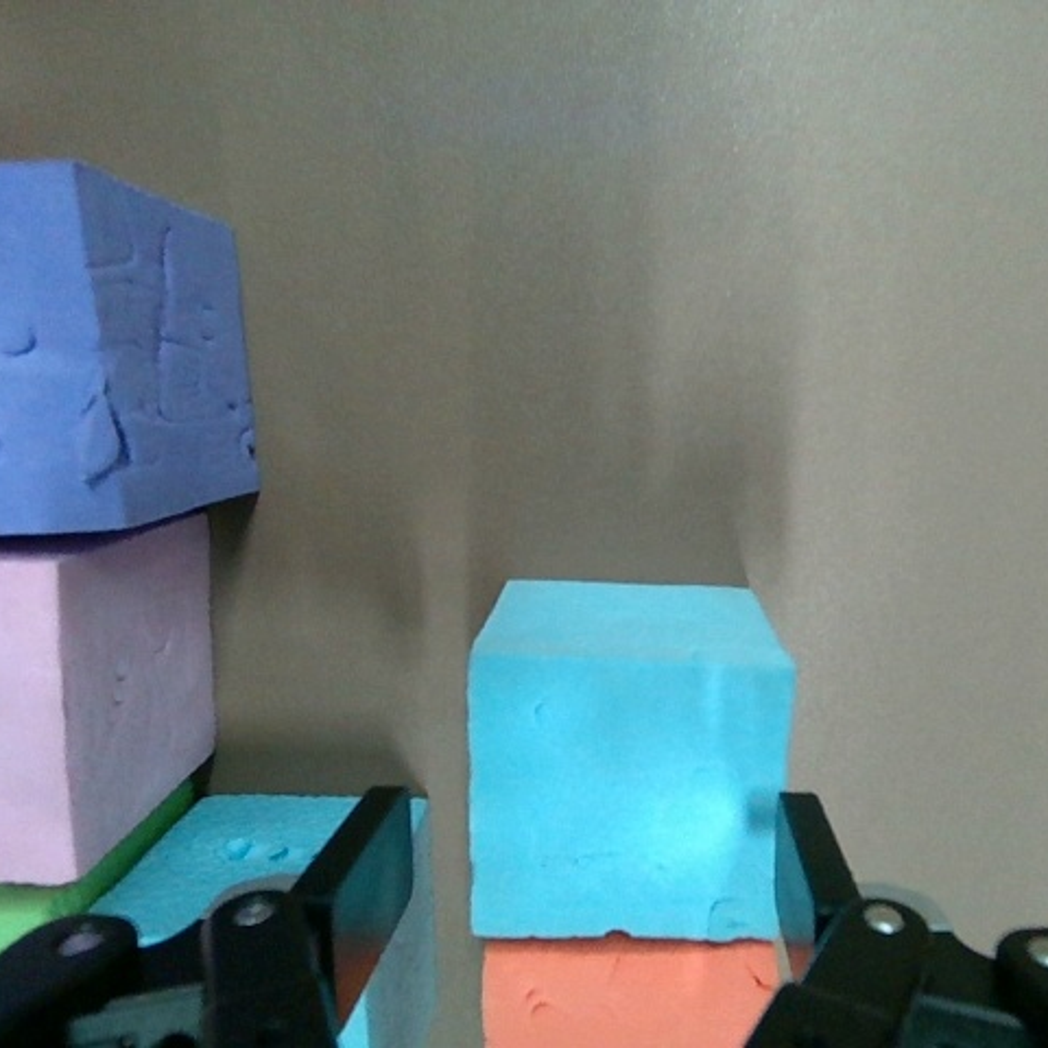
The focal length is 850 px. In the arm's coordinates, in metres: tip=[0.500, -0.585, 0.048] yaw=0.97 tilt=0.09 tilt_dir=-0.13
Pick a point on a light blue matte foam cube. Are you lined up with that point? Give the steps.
Light blue matte foam cube: at (258, 841)
Where the gripper would land: (593, 853)
Offset right in the picture ≈ -0.080 m
Offset up in the picture ≈ -0.015 m
Picture right, in the arm's axes = (cos(yaw), sin(yaw)) = (cos(0.97), sin(0.97)) = (0.565, 0.825)
Picture up, in the arm's axes = (-sin(yaw), cos(yaw)) = (-0.825, 0.565)
Move = offset right * picture right + offset up * picture up = -0.080 * (0.565, 0.825) + (-0.015) * (-0.825, 0.565) = (-0.033, -0.074) m
New position = tip + move = (0.500, -0.585) + (-0.033, -0.074) = (0.467, -0.659) m
Length of the move = sqrt((-0.033)^2 + (-0.074)^2) = 0.081 m
Lined up (within 0.02 m)? 0.081 >= 0.02, so no
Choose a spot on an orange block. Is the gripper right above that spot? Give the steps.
Orange block: at (618, 992)
Where the gripper would land: (593, 853)
Offset right in the picture ≈ 0.004 m
Offset up in the picture ≈ -0.025 m
Picture right, in the arm's axes = (cos(yaw), sin(yaw)) = (cos(0.97), sin(0.97)) = (0.565, 0.825)
Picture up, in the arm's axes = (-sin(yaw), cos(yaw)) = (-0.825, 0.565)
Move = offset right * picture right + offset up * picture up = 0.004 * (0.565, 0.825) + (-0.025) * (-0.825, 0.565) = (0.023, -0.011) m
New position = tip + move = (0.500, -0.585) + (0.023, -0.011) = (0.523, -0.596) m
Length of the move = sqrt(0.023^2 + (-0.011)^2) = 0.025 m
Lined up (within 0.02 m)? 0.025 >= 0.02, so no
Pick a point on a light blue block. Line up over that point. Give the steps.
Light blue block: at (632, 708)
Where the gripper would land: (593, 853)
Offset right in the picture ≈ 0.008 m
Offset up in the picture ≈ 0.033 m
Picture right, in the arm's axes = (cos(yaw), sin(yaw)) = (cos(0.97), sin(0.97)) = (0.565, 0.825)
Picture up, in the arm's axes = (-sin(yaw), cos(yaw)) = (-0.825, 0.565)
Move = offset right * picture right + offset up * picture up = 0.008 * (0.565, 0.825) + 0.033 * (-0.825, 0.565) = (-0.023, 0.025) m
New position = tip + move = (0.500, -0.585) + (-0.023, 0.025) = (0.477, -0.560) m
Length of the move = sqrt((-0.023)^2 + 0.025^2) = 0.034 m
Already lined up (within 0.02 m)? 0.034 >= 0.02, so no
